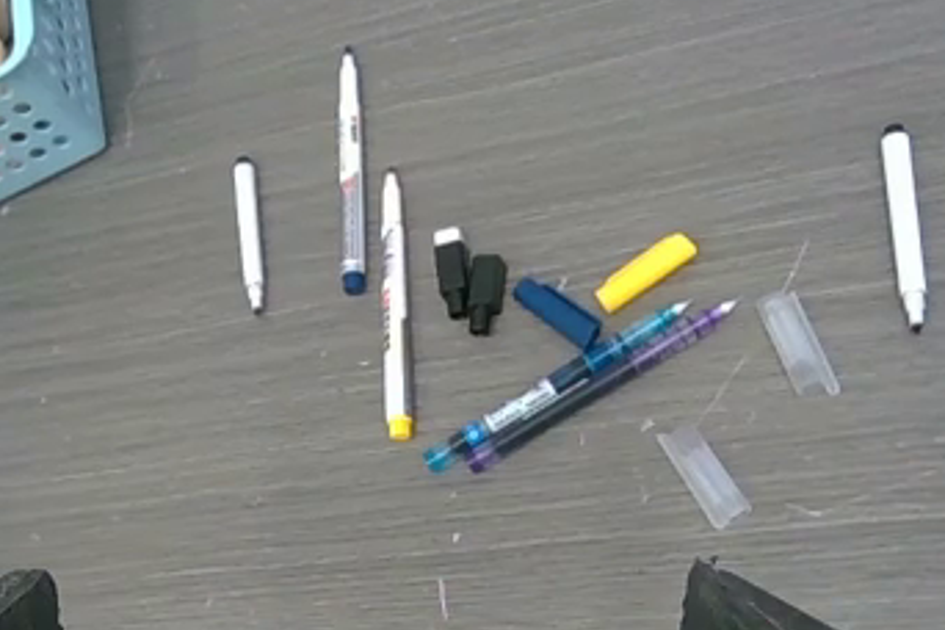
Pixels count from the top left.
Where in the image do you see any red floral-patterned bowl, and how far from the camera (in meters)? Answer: No red floral-patterned bowl in this image
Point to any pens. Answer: column 393, row 294
